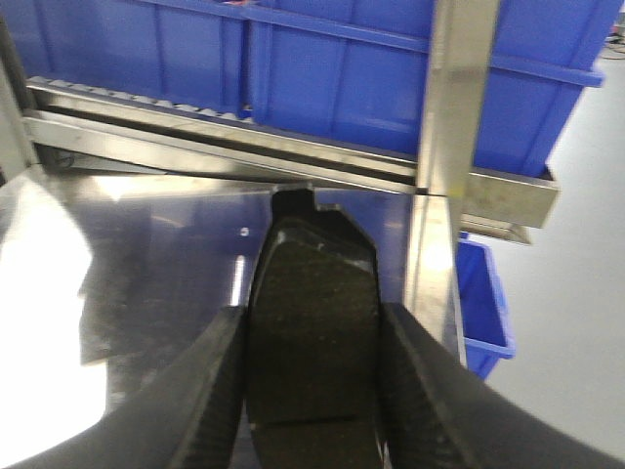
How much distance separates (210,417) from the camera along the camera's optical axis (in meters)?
0.08

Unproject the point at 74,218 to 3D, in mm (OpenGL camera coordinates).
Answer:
(-293, 0, -603)

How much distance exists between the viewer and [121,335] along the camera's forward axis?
0.45m

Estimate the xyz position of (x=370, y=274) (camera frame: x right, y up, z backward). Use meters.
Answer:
(0.014, -0.013, -0.109)

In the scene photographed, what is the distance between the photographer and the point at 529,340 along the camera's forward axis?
1.44 m

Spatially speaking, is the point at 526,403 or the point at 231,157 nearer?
the point at 231,157

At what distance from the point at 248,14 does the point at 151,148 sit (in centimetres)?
23.0

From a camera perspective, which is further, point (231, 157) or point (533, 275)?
point (533, 275)

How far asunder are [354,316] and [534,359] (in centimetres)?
147.4

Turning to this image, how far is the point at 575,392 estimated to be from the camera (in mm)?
1307

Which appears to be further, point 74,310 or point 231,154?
point 231,154

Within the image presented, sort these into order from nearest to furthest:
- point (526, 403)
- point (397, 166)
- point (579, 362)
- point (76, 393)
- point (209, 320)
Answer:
point (76, 393) < point (209, 320) < point (397, 166) < point (526, 403) < point (579, 362)

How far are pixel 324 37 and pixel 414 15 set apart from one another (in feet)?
0.39

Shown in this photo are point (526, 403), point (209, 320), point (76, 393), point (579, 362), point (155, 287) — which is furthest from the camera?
point (579, 362)

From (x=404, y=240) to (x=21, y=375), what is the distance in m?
0.40

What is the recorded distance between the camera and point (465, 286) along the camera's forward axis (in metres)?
1.26

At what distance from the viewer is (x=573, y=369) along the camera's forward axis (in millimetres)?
1369

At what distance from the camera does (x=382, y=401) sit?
0.360 ft

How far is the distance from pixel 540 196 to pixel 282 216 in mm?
646

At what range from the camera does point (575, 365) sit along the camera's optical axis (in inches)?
54.26

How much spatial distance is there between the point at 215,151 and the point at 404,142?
276 millimetres

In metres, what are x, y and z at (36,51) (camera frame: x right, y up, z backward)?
(-0.442, 0.271, -0.785)

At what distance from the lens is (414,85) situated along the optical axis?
66.2 centimetres
